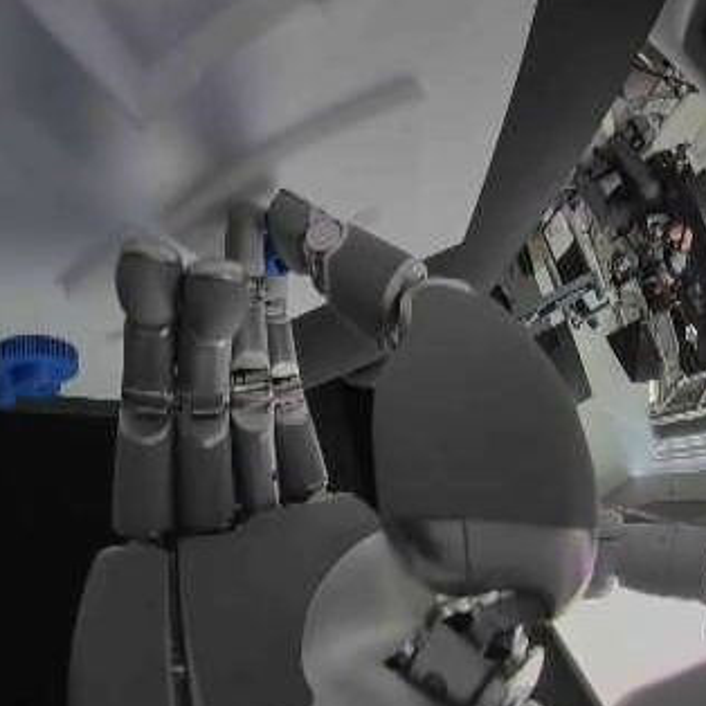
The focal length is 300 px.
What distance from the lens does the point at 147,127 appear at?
2.73 inches

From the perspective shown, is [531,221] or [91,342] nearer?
[91,342]

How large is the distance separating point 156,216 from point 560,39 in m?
0.189

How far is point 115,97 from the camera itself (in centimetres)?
5.7

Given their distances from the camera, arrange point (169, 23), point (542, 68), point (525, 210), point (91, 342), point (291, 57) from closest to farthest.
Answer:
point (169, 23) < point (291, 57) < point (542, 68) < point (91, 342) < point (525, 210)

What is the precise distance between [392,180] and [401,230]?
0.175ft

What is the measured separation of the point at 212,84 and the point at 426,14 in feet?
0.225

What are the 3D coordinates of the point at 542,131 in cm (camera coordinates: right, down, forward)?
(11.9, -10.5, 14.5)

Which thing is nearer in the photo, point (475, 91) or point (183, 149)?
point (183, 149)

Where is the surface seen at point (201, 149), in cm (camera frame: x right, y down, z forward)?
(-5.2, -5.6, 8.6)

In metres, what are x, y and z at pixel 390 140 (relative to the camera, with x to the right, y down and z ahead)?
(0.016, -0.070, 0.112)

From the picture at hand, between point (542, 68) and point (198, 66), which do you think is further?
point (542, 68)

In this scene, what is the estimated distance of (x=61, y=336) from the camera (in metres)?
0.138

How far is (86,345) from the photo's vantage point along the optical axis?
16.0 cm

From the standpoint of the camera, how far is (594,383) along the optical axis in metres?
2.521

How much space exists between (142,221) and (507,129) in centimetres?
18.6

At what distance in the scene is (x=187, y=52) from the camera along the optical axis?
0.057 metres

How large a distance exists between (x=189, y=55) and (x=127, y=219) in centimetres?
6.5

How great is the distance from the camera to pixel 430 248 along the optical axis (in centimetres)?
23.5

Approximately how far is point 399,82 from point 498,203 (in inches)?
6.15

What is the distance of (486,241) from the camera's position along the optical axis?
0.275m

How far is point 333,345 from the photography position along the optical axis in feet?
1.401

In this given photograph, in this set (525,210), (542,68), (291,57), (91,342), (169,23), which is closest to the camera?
(169,23)
